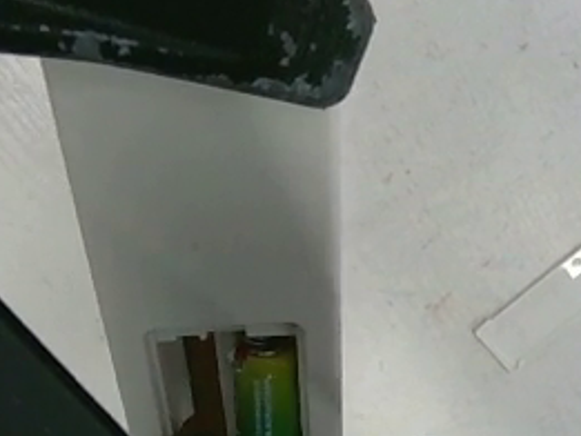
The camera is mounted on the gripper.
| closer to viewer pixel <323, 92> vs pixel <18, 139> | pixel <323, 92> |
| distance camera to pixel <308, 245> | 12.0 centimetres |
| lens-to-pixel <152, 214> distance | 11.6 centimetres |
